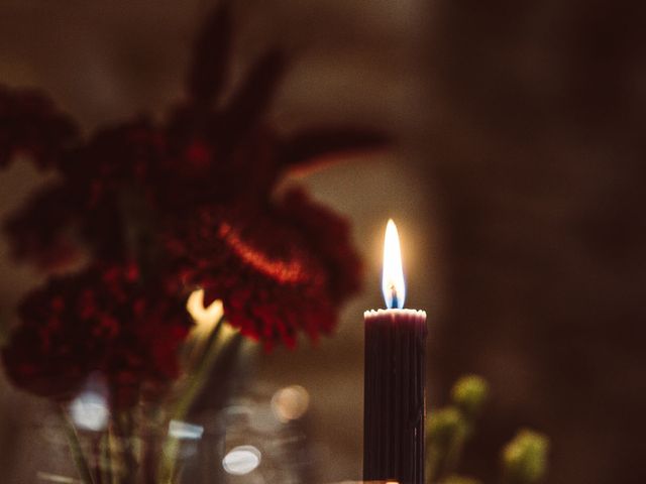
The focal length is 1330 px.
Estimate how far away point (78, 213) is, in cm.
54.6
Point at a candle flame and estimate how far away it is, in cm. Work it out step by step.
Pixel: (393, 269)
Edges: (391, 219), (395, 307)
Size in pixels = sqrt((395 - 391)**2 + (307 - 219)**2) = 88 px
True size ~ 3.0 cm
Distance from the camera = focal length * true size / size in pixels = 1330 * 3.0 / 88 = 45.3 cm
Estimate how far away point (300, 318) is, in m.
0.499
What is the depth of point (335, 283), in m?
0.567
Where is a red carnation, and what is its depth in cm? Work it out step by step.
Pixel: (270, 265)
Edges: (167, 243), (358, 285)
Size in pixels = sqrt((358 - 167)**2 + (285 - 243)**2) = 196 px
True size ~ 7.5 cm
Distance from the camera = focal length * true size / size in pixels = 1330 * 7.5 / 196 = 50.9 cm
